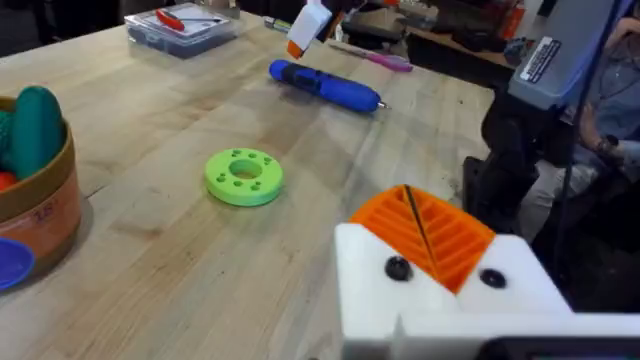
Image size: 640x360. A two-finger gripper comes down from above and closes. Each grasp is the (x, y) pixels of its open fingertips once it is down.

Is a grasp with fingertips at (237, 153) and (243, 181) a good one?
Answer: Yes

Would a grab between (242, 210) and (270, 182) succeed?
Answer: No

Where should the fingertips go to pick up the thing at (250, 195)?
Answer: [[239, 219], [247, 177]]

